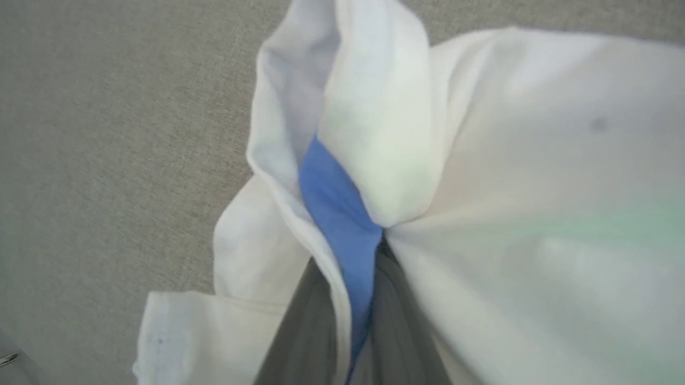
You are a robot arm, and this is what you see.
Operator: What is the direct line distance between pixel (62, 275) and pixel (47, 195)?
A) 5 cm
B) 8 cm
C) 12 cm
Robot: A
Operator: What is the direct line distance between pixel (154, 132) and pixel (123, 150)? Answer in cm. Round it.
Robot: 2 cm
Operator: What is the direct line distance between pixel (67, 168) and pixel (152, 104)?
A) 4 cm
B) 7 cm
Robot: B
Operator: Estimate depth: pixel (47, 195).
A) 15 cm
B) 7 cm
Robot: A
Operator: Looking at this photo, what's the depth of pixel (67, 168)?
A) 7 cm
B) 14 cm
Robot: B
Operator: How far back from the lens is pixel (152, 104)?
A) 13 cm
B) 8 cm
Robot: A
